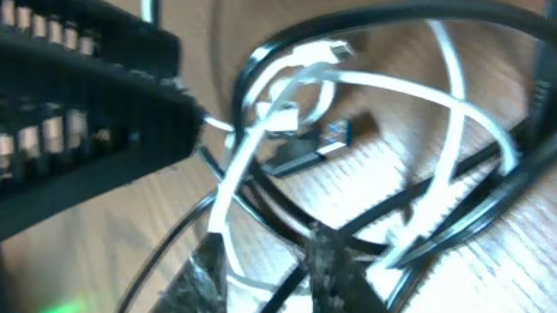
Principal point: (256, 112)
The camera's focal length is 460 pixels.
Give the 3D coordinates of the black USB plug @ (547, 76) relative to the camera origin, in centimetres, with the axis convention x right, y up, z backward. (8.4, 1.0, -13.0)
